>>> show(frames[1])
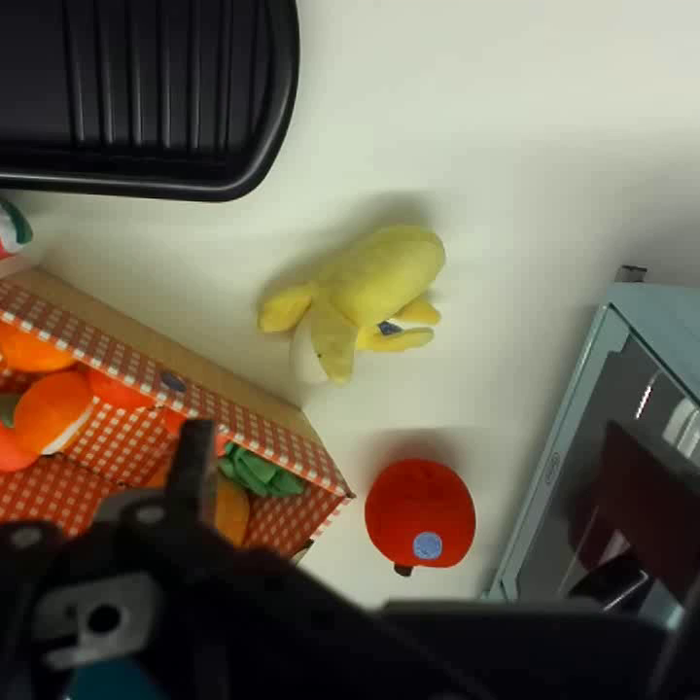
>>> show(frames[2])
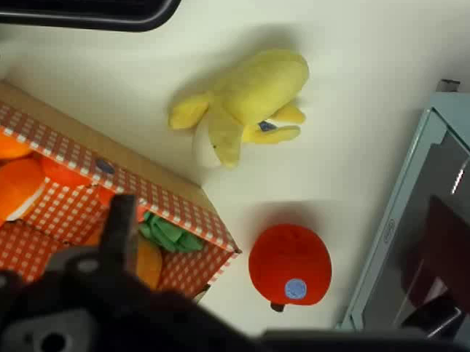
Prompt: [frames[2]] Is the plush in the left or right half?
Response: left

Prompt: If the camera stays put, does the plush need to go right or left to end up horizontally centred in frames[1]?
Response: right

